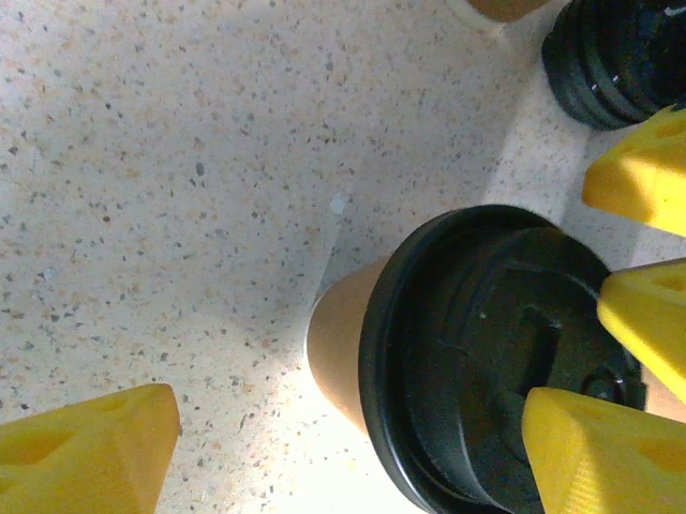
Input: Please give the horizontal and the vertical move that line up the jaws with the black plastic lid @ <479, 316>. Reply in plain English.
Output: Move 0.030m right and 0.018m up.
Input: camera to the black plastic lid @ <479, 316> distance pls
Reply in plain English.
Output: Roughly 0.095m.
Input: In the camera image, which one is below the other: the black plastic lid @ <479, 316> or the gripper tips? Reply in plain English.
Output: The gripper tips appear below the black plastic lid @ <479, 316> in the camera image.
